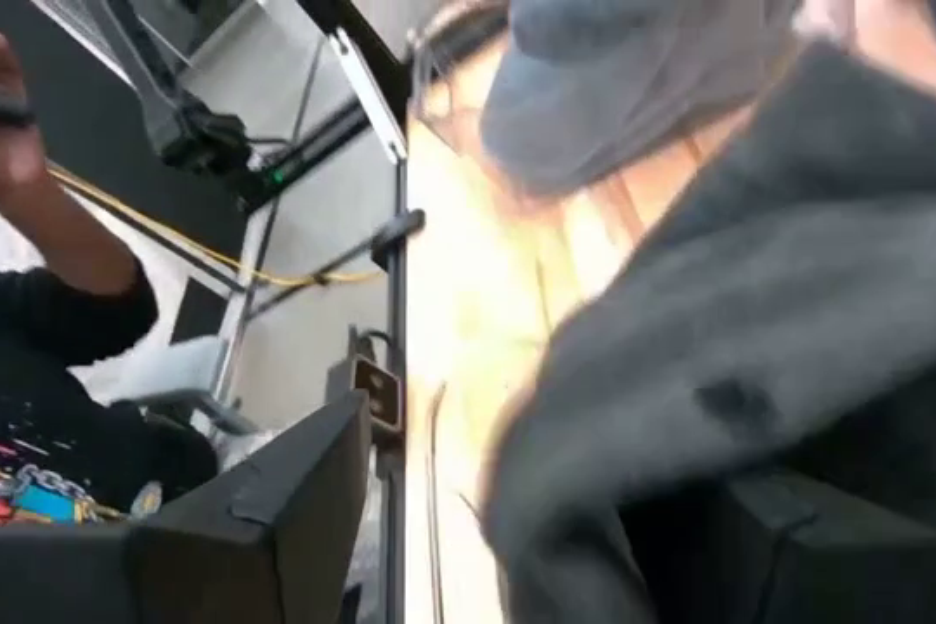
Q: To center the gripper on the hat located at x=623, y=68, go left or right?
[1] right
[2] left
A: [1] right
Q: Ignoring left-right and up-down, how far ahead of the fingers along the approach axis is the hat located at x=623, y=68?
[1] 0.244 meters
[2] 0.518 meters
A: [1] 0.244 meters
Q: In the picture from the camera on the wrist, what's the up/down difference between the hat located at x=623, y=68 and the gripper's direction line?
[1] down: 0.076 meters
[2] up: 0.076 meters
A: [2] up: 0.076 meters
